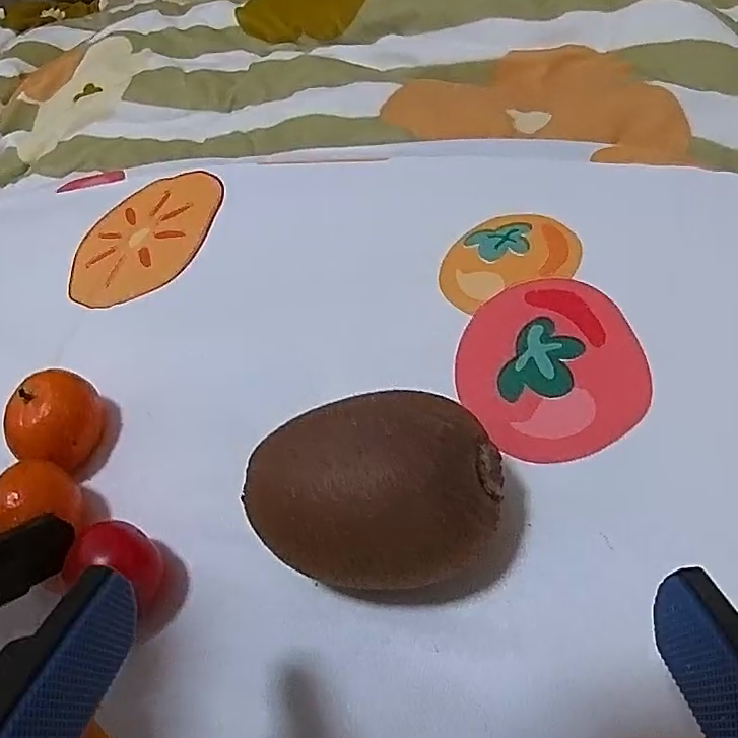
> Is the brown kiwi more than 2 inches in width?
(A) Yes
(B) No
A
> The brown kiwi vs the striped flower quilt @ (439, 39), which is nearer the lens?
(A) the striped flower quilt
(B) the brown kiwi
B
